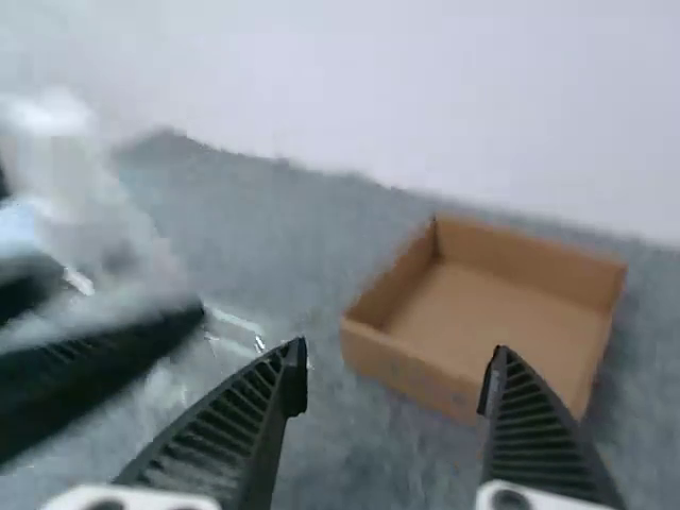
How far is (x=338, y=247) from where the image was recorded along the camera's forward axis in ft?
1.858

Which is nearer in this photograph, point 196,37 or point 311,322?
point 311,322

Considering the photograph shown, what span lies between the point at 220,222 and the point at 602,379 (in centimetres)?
46.5

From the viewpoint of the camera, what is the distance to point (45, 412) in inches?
5.68

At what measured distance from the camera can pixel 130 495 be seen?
0.226 feet

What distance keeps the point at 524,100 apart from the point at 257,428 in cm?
50.0

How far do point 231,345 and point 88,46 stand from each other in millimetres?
657

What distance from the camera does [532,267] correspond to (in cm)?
45.6

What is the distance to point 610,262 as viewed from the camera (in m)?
0.415

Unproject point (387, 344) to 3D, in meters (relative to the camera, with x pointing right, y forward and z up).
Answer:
(0.028, 0.361, -0.067)

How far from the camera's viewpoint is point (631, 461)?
1.073 feet

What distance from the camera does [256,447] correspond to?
0.090 metres

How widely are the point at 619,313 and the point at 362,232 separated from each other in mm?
286

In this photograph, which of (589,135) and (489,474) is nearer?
(489,474)

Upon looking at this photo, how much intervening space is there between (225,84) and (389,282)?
43.4 centimetres

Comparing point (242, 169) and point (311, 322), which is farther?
point (242, 169)

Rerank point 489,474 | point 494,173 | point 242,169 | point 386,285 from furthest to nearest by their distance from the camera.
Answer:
point 242,169
point 494,173
point 386,285
point 489,474

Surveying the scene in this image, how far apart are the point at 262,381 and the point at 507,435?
0.053 metres

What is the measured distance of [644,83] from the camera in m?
0.441

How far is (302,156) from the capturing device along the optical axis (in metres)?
0.705

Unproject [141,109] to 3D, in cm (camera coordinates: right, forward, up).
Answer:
(-36.2, 83.7, 25.5)

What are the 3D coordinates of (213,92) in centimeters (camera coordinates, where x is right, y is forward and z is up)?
(-20.7, 72.6, 24.7)

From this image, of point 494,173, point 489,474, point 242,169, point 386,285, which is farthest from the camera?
point 242,169
